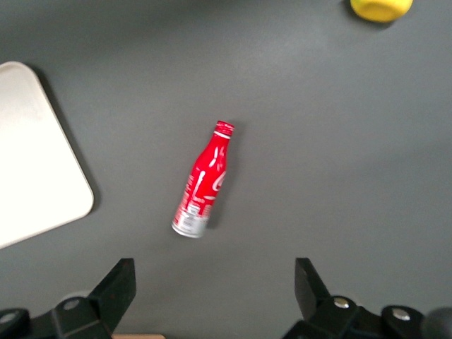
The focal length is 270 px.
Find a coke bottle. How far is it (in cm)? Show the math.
Location: (203, 180)
Edge pixels: (184, 236), (227, 122)
Apparent size = sqrt((227 - 184)**2 + (236 - 122)**2) = 122 px
Physical size ~ 18.8 cm
Depth = focal length * physical size / apparent size = 270 * 18.8 / 122 = 41.6 cm
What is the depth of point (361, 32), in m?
0.43
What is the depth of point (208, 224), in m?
0.47
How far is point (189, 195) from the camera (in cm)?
41.6
